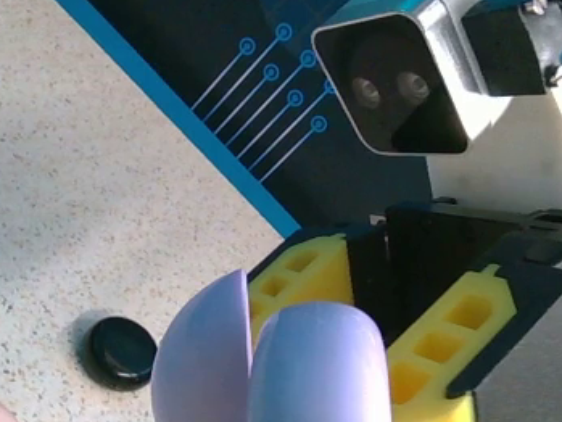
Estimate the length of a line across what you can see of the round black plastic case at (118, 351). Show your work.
Actual span ≈ 4.4 cm
Edges: (109, 386), (127, 319)
Apparent span = √((127 - 109)² + (386 - 319)²) = 69 px
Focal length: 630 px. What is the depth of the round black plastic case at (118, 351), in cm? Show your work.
Distance = focal length · actual span / apparent span = 630 · 4.4 / 69 = 40.2 cm
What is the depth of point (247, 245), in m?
0.589
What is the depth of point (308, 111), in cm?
66.4
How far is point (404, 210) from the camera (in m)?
0.186
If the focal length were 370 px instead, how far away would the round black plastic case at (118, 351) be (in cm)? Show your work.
Distance = focal length · actual span / apparent span = 370 · 4.4 / 69 = 23.6 cm
